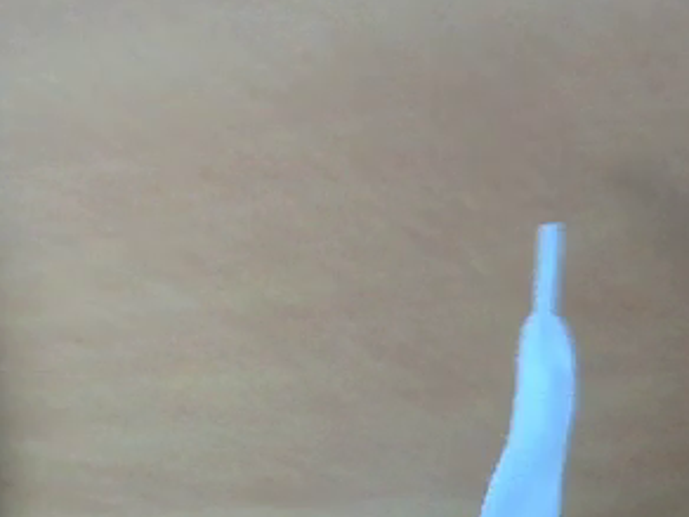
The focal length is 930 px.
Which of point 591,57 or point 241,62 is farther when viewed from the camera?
point 241,62

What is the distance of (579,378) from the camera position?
14.1 centimetres

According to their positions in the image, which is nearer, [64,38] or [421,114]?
[421,114]

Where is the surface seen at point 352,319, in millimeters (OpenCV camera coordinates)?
(2, 10, 157)

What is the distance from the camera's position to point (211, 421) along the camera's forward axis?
0.17 metres

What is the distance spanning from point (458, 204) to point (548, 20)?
0.109 feet

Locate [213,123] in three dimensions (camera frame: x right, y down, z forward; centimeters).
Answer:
(-2.3, -2.4, 17.1)

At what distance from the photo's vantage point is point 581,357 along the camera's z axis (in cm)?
14.1

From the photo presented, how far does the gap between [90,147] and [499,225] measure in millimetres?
80

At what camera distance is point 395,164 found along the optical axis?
0.16 metres

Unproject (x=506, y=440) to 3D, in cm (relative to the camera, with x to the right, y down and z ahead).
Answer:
(2.6, 2.9, 14.4)

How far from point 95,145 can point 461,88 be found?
7.1 centimetres

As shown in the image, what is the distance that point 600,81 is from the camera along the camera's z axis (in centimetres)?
14.4

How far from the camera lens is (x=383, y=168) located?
0.516 ft

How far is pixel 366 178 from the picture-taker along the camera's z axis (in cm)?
15.8

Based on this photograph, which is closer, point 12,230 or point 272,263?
point 272,263

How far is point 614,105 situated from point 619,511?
0.06 metres

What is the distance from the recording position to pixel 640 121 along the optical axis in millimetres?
141

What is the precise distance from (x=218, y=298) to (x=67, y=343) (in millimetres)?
32

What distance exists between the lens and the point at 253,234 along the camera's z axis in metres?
0.17

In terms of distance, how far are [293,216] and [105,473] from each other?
0.193 feet
